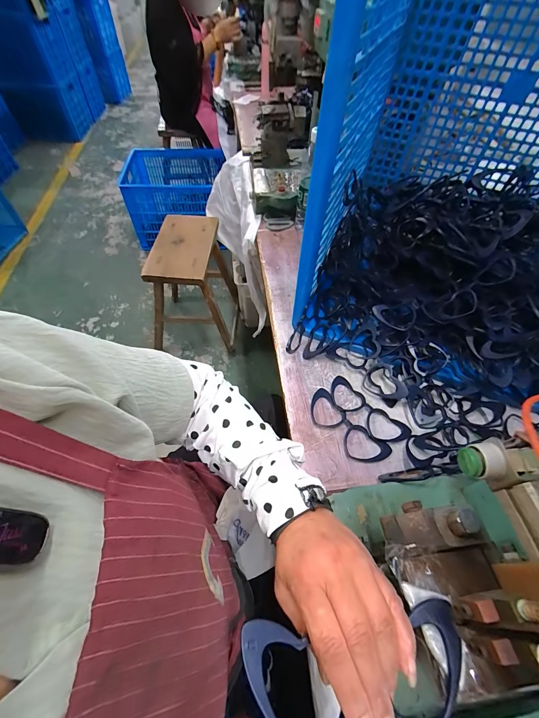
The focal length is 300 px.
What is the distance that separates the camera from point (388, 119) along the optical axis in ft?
1.999

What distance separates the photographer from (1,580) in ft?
0.490

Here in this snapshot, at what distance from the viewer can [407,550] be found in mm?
245

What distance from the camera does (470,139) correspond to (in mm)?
580

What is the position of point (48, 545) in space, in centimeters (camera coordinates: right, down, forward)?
(-12.8, 10.8, 17.3)

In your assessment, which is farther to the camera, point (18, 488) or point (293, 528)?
point (293, 528)

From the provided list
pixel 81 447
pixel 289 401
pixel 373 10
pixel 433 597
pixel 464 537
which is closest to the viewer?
pixel 81 447

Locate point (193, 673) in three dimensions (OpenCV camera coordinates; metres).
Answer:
(-0.055, 0.226, 0.215)

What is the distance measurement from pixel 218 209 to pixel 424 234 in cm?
93.0

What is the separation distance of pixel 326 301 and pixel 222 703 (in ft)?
1.912

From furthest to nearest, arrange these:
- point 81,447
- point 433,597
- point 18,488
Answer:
point 433,597
point 81,447
point 18,488

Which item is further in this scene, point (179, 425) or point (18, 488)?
point (179, 425)

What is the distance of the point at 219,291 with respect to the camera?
174.7 cm

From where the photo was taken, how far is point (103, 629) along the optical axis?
180mm

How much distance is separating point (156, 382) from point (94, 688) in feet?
0.661

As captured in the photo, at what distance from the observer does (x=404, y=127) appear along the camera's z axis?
23.75 inches

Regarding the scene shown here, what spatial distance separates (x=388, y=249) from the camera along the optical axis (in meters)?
0.613

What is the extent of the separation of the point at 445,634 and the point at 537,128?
77.2 cm

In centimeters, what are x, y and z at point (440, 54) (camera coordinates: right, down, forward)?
(28.8, -51.4, 50.4)

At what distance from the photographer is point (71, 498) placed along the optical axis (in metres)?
0.184

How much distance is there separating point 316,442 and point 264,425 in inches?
6.84

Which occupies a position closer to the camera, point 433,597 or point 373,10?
point 433,597

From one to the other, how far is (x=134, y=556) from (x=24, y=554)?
0.071 m
